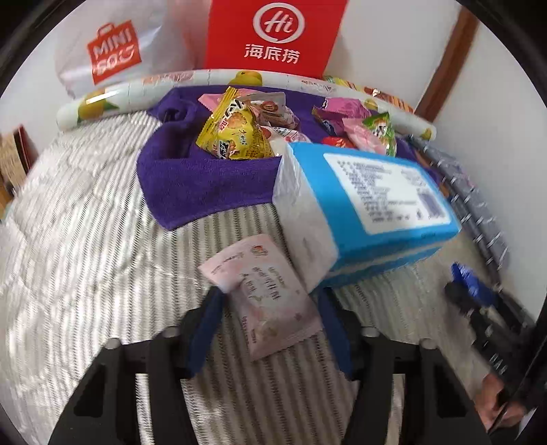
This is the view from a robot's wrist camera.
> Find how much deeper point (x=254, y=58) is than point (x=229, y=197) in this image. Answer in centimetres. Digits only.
10.8
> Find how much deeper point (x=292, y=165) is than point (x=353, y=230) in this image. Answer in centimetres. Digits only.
2.9
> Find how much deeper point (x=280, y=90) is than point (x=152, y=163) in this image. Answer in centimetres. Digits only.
14.7
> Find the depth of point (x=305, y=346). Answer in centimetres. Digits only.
11.3
